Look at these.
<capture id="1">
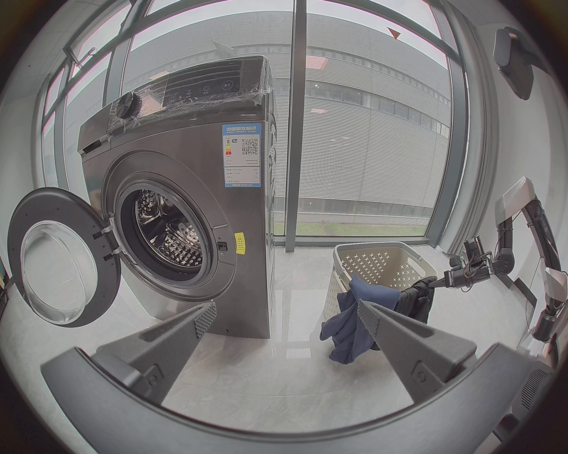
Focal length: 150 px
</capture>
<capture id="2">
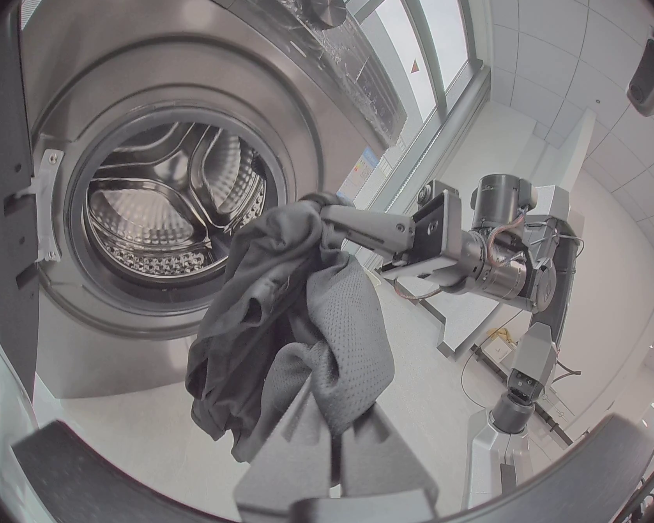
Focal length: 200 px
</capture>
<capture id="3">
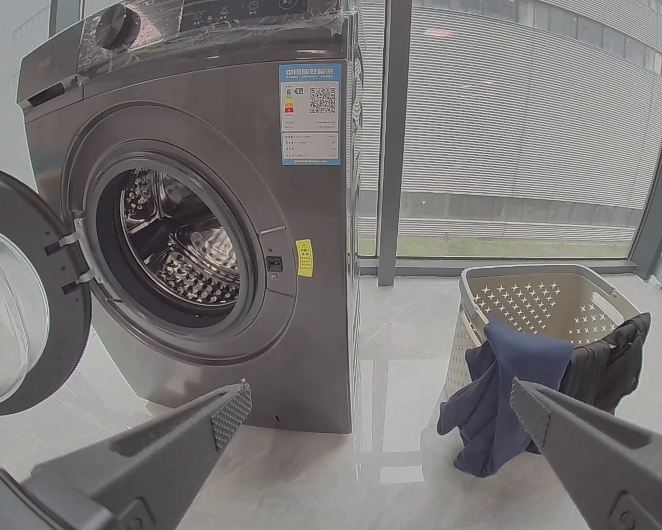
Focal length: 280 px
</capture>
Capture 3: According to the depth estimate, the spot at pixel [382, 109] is thirty-three inches from the camera.
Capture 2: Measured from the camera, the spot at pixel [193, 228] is twenty-one inches away.
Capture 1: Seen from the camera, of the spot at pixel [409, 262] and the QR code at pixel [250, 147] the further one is the spot at pixel [409, 262].
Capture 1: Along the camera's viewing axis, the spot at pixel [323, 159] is thirty-eight inches out.
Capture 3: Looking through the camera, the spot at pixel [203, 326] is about nineteen inches away.
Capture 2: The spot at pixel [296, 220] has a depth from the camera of five inches.
